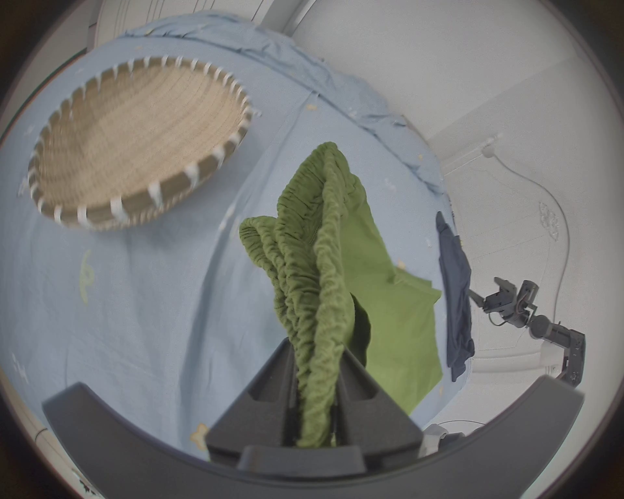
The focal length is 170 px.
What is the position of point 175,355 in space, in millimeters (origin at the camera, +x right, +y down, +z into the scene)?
(-131, 101, 117)

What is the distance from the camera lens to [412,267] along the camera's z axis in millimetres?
384

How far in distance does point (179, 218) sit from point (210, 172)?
0.074 m

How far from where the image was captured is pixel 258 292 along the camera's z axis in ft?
0.597

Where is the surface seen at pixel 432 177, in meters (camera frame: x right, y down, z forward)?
(0.572, -0.345, 0.654)

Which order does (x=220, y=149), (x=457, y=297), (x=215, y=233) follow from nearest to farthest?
(x=220, y=149)
(x=215, y=233)
(x=457, y=297)

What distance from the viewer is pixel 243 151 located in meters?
0.218

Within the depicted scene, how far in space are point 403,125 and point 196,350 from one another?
38.70 inches

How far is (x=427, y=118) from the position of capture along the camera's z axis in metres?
1.100

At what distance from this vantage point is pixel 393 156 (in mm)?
552

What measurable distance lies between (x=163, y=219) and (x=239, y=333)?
0.483ft

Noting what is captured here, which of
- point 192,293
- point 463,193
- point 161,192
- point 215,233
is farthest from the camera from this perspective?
point 463,193

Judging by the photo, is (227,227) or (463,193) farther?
(463,193)

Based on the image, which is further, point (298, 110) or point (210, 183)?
point (298, 110)

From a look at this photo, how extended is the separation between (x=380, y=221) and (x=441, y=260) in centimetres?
37.0

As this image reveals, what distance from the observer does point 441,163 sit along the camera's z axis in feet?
3.444

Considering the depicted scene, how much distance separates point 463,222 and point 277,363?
1.244 meters

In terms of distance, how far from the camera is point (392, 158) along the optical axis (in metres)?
0.538

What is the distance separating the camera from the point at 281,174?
244 millimetres

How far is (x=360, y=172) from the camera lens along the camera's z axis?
37.2 cm

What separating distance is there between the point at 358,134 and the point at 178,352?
628 millimetres

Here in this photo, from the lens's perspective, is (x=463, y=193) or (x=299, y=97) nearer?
(x=299, y=97)

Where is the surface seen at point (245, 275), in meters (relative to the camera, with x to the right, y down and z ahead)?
(-0.074, 0.029, 0.179)
